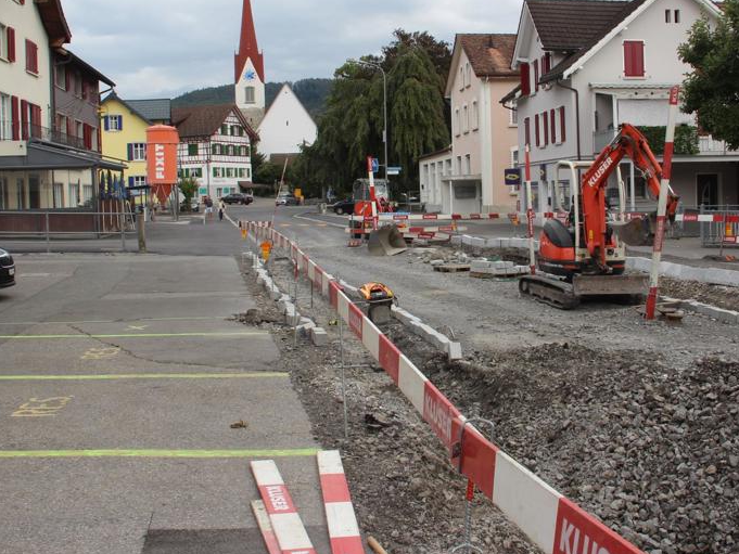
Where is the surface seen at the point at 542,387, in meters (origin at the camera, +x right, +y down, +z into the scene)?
(1.65, 1.06, 9.21)

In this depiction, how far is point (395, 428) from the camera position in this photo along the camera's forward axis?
808 centimetres

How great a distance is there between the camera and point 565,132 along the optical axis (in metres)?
43.5

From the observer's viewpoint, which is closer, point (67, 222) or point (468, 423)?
point (468, 423)

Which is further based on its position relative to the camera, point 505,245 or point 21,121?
point 21,121

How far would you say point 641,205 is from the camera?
3586cm

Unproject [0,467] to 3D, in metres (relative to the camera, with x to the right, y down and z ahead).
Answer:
(-2.53, 1.31, 6.84)

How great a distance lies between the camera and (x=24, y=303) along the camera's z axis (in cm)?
1733

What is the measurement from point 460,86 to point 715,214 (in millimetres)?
35822

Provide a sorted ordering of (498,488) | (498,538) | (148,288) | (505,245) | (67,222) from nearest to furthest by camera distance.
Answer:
(498,488) < (498,538) < (148,288) < (505,245) < (67,222)

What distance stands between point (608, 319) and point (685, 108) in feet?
57.9

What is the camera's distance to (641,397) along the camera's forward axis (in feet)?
26.8

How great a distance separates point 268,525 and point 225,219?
53.3 m

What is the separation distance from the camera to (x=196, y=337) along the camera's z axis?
42.4 ft

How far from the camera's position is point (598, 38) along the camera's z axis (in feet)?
139

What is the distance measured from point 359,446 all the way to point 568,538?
4113 millimetres

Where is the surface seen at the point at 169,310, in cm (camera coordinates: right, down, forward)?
(-329, 55, 1622)

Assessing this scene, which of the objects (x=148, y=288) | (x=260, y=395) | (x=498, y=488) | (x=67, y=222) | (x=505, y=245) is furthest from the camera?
(x=67, y=222)

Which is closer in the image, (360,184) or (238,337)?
(238,337)

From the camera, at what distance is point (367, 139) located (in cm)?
7101

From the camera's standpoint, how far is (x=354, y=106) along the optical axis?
7058 cm

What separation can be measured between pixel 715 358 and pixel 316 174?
231 feet

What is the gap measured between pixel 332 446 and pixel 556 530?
13.0 ft
